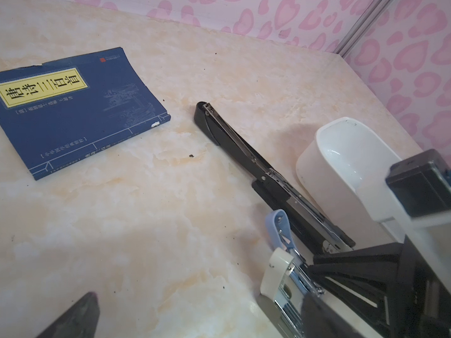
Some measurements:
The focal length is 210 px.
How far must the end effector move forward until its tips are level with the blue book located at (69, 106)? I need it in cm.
21.2 cm along the approach axis.
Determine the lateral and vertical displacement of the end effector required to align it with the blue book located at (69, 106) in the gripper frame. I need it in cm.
Move 15.4 cm to the left and 5.3 cm up.
